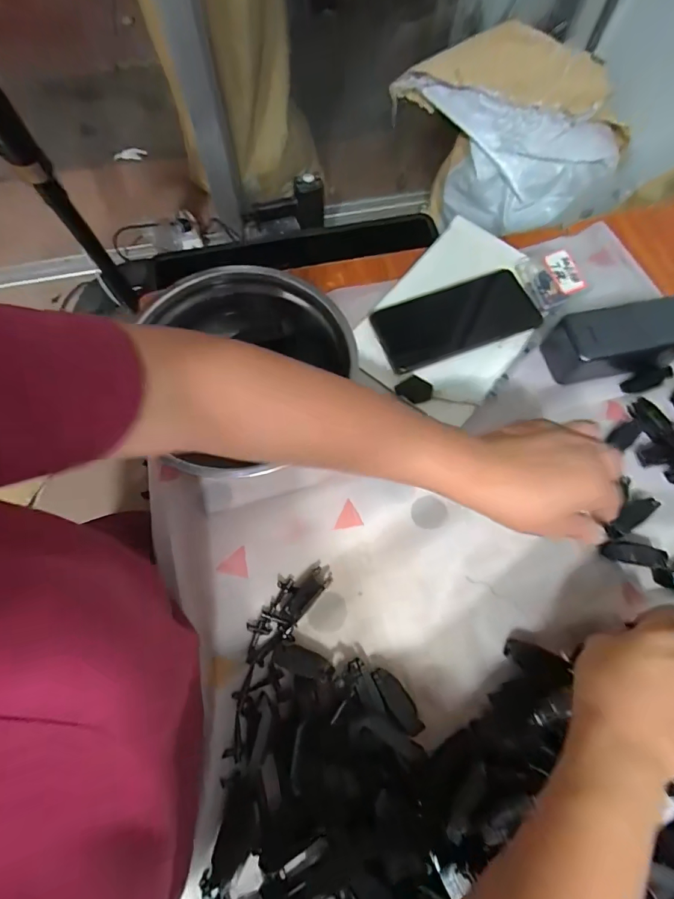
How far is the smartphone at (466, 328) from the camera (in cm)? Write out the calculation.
Edges: (381, 347), (529, 296)
Physical size across the line of sight ≈ 16.5 cm
Size in pixels = sqrt((529 - 381)^2 + (347 - 296)^2) = 157 px
Focal length ≈ 420 px
Depth = focal length * physical size / size in pixels = 420 * 16.5 / 157 = 44.1 cm
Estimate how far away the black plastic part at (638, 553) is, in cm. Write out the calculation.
Edges: (600, 546), (668, 561)
Physical size across the line of sight ≈ 6.0 cm
Size in pixels = sqrt((668 - 600)^2 + (561 - 546)^2) = 70 px
Depth = focal length * physical size / size in pixels = 420 * 6.0 / 70 = 36.0 cm
